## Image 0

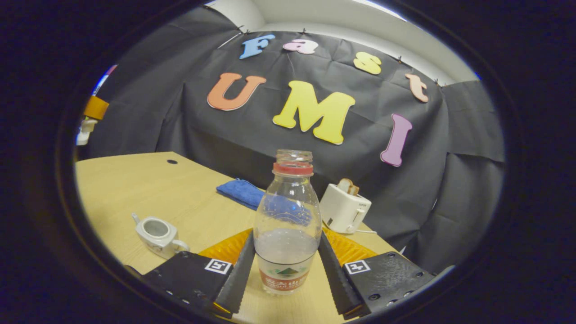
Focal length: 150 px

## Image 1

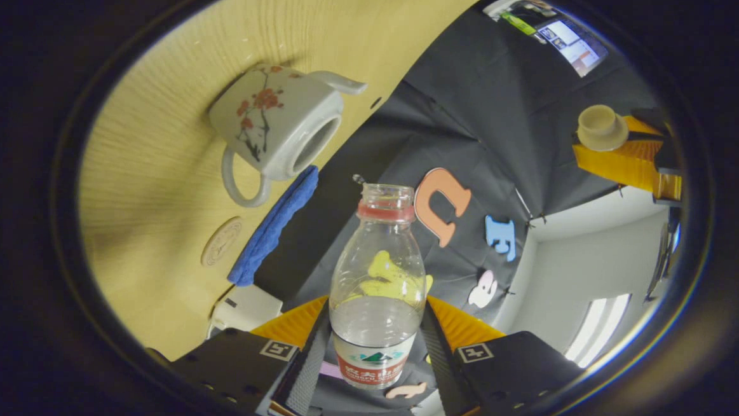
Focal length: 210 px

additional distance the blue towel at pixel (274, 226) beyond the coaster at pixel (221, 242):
17.0 cm
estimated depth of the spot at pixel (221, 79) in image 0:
72.5 cm
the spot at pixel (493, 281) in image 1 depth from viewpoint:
100.3 cm
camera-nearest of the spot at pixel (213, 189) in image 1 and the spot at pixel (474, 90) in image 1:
the spot at pixel (213, 189) in image 1
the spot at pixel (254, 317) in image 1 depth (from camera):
39.3 cm
